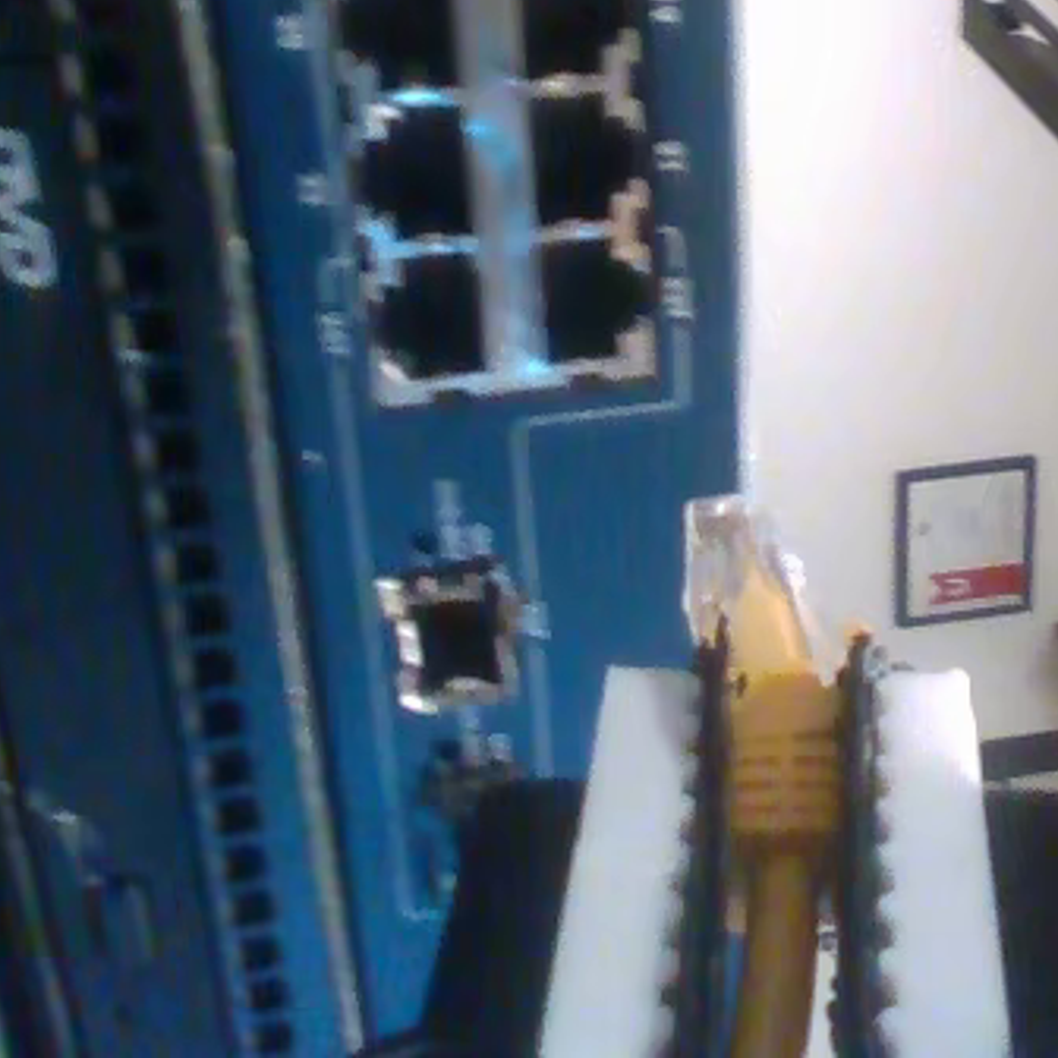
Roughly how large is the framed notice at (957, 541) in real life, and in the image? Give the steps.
True span ≈ 29.4 cm
Edges: (895, 541), (1034, 541)
Apparent span = 1034 − 895 = 139 px
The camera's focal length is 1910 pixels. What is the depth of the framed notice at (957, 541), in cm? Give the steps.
Depth = focal length × true span ÷ apparent span = 1910 × 29.4 ÷ 139 = 404.0 cm
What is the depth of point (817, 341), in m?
3.277
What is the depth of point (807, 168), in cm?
313.5
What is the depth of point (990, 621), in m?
4.039
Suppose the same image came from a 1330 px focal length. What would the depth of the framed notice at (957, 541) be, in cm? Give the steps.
Depth = focal length × true span ÷ apparent span = 1330 × 29.4 ÷ 139 = 281.3 cm
